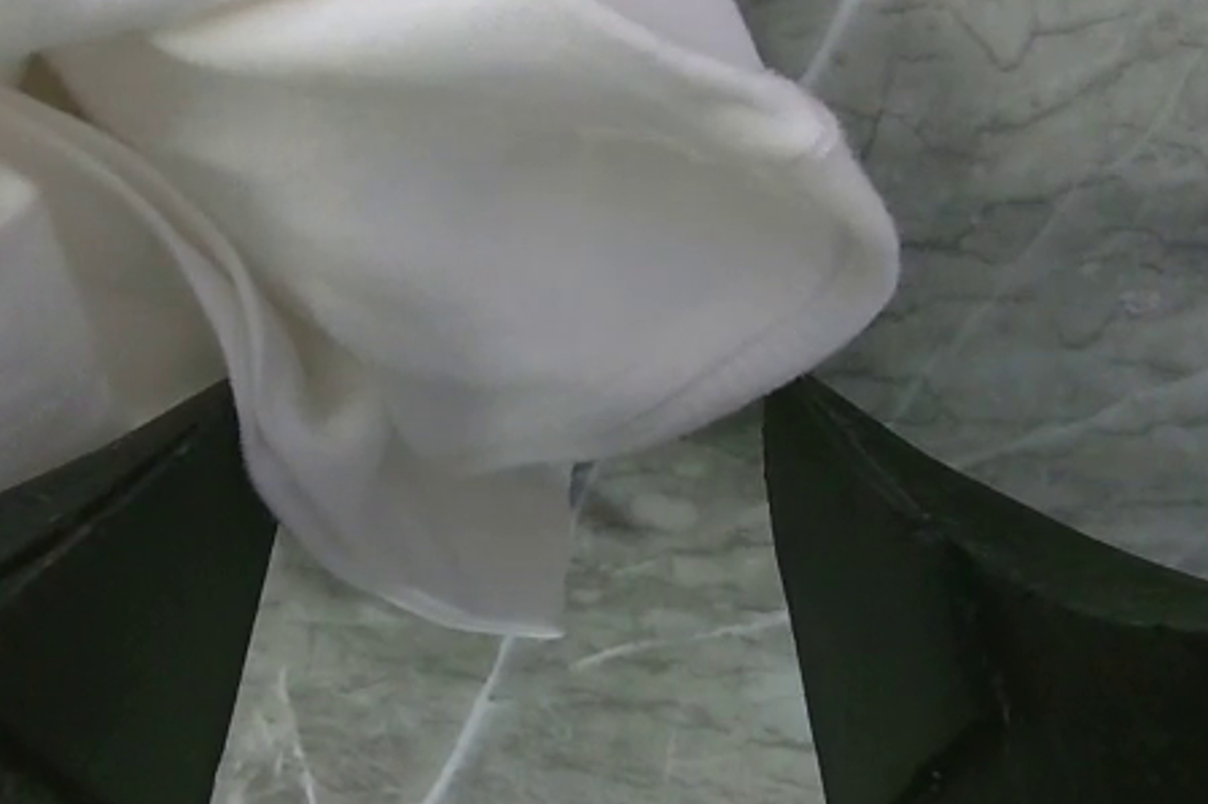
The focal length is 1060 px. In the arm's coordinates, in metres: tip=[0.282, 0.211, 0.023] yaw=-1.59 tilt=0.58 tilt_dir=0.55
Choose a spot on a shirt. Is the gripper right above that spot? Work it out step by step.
Shirt: pixel (458, 213)
Where the gripper would land: (522, 392)
Offset right in the picture ≈ 0.001 m
Offset up in the picture ≈ 0.035 m
Picture right, in the arm's axes = (cos(yaw), sin(yaw)) = (cos(-1.59), sin(-1.59)) = (-0.019, -1.000)
Picture up, in the arm's axes = (-sin(yaw), cos(yaw)) = (1.000, -0.019)
Move = offset right × picture right + offset up × picture up = 0.001 × (-0.019, -1.000) + 0.035 × (1.000, -0.019) = (0.035, -0.002) m
Target = tip + move = (0.282, 0.211) + (0.035, -0.002) = (0.317, 0.209) m
Length of the move = √(0.035² + (-0.002)²) = 0.035 m
Lined up (within 0.02 m)? 0.035 ≥ 0.02, so no
